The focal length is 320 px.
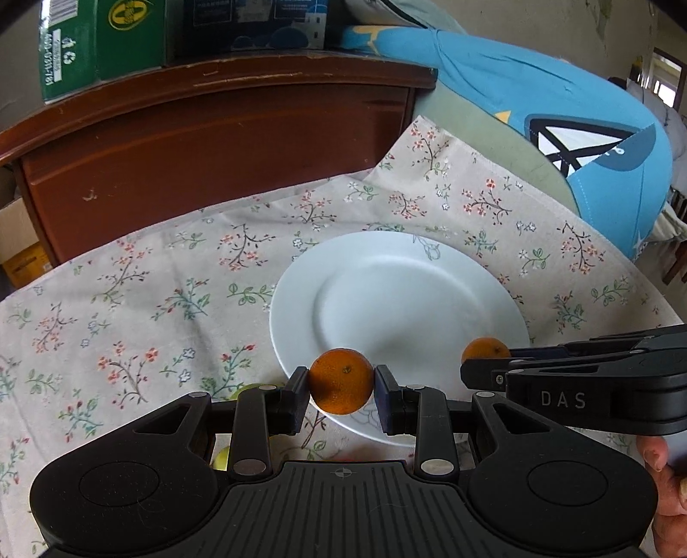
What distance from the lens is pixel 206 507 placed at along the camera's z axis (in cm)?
4.5

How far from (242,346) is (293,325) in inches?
1.60

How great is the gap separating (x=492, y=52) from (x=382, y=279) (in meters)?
0.28

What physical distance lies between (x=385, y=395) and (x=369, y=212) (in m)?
0.27

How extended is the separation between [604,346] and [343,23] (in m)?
0.60

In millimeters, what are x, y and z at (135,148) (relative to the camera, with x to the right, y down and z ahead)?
(-186, -132, 218)

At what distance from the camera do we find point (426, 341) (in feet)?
0.77

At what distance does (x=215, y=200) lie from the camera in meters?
0.31

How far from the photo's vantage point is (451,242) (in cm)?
32.4

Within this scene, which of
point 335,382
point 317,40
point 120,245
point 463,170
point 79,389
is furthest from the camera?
point 317,40

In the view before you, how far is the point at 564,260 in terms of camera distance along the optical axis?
0.884ft

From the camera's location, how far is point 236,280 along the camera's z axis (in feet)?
0.85

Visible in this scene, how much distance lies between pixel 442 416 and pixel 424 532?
0.152 ft

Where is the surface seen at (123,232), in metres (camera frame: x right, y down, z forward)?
(-0.224, -0.065, 0.264)

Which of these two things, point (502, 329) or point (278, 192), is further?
point (278, 192)

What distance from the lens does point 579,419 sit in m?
0.09

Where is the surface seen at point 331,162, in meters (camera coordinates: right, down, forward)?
(-0.016, -0.160, 0.359)

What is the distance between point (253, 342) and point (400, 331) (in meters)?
0.11

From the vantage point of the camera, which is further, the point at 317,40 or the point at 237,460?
the point at 317,40

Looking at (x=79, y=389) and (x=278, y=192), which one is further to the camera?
(x=278, y=192)

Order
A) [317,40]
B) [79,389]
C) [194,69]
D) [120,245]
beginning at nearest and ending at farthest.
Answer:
[79,389]
[194,69]
[120,245]
[317,40]

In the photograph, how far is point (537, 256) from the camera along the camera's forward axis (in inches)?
11.57

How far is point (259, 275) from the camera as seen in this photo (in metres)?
0.27
